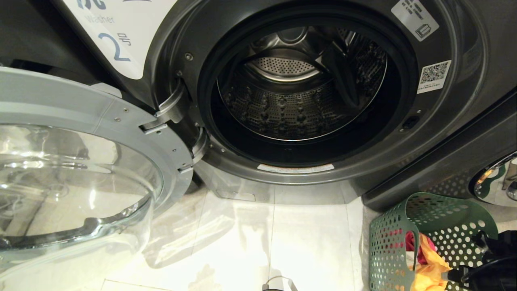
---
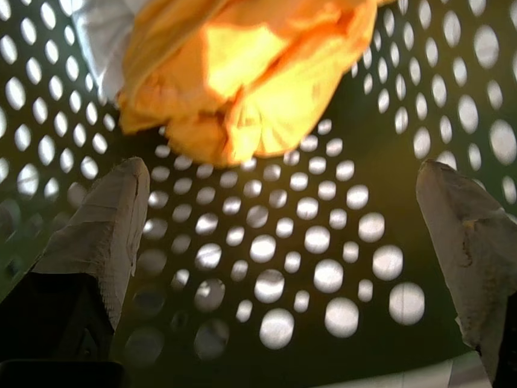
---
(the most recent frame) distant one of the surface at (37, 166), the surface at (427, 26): The surface at (427, 26).
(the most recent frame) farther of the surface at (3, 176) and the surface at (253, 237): The surface at (253, 237).
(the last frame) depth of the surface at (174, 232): 27.5 cm.
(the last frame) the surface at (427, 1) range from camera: 24.2 cm.
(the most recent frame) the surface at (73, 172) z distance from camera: 24.4 cm.
